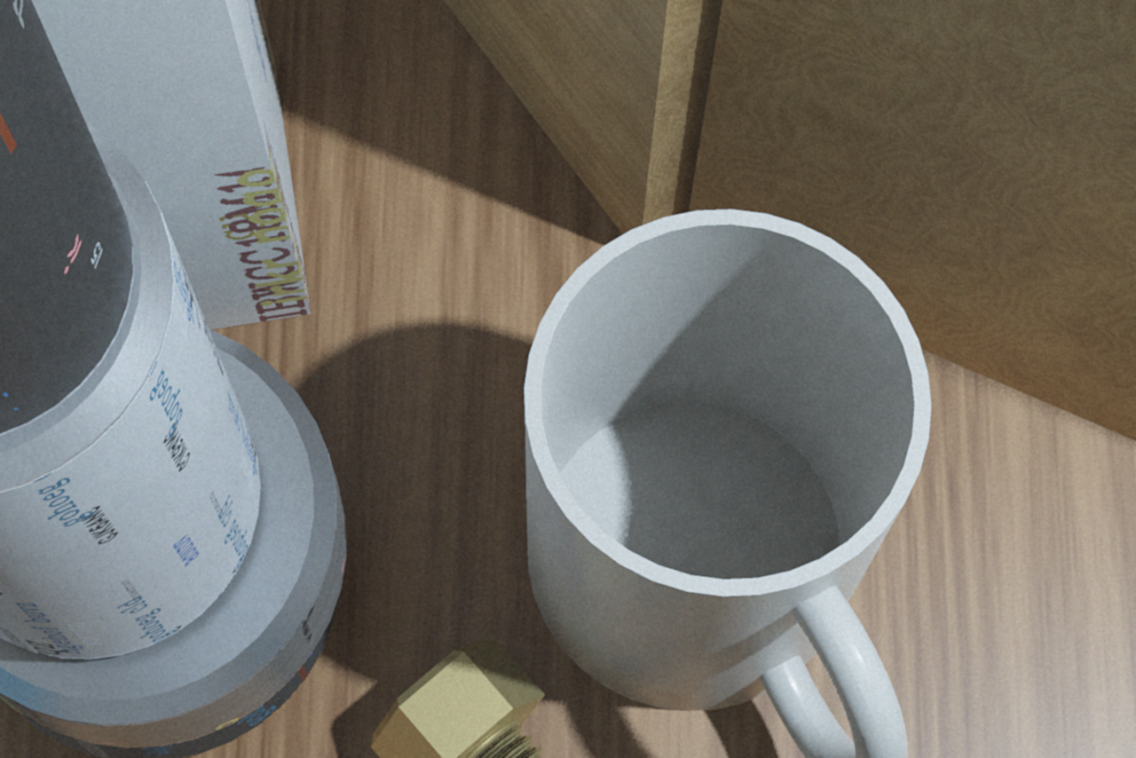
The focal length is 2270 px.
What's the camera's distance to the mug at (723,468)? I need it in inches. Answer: About 20.7 inches from the camera.
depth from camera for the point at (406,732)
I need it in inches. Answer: That's 19.0 inches.
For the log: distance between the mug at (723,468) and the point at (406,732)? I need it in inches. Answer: Best guess: 3.9 inches.
